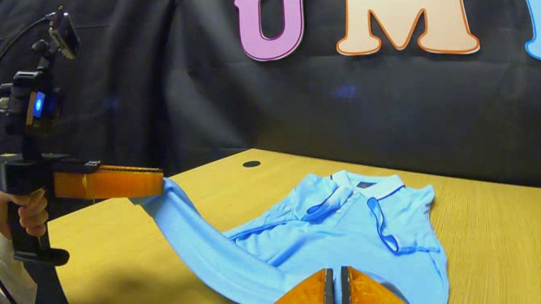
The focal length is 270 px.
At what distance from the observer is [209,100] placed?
3.145 ft

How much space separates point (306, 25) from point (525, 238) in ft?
2.496

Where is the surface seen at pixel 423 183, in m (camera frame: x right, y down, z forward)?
(0.348, 0.083, 0.516)

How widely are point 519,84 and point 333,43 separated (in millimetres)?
488

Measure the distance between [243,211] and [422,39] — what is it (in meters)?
0.599

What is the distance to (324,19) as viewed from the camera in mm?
614

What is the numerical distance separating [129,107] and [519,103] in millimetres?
1248

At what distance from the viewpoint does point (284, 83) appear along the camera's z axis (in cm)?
74.9

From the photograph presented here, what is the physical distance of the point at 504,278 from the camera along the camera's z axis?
182mm

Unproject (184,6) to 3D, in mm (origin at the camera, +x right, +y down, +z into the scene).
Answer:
(-418, -694, 911)

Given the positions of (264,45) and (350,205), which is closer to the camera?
(350,205)

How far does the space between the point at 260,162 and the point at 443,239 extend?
23.08 inches

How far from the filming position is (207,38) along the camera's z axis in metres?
0.878

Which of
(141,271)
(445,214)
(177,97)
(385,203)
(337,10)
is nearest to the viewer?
(141,271)

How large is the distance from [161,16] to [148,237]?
0.969 m

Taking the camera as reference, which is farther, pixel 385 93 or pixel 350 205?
pixel 385 93

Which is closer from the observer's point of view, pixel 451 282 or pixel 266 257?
pixel 451 282

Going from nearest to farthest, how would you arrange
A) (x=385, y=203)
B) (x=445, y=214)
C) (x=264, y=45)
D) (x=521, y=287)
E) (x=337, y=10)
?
(x=521, y=287), (x=445, y=214), (x=385, y=203), (x=337, y=10), (x=264, y=45)

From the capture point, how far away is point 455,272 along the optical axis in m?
0.229

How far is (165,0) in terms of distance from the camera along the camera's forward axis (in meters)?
0.871

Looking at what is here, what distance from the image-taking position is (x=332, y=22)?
1.981ft

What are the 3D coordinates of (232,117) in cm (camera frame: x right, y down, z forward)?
(-14.1, -14.0, 92.5)

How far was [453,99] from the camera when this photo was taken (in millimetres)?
480
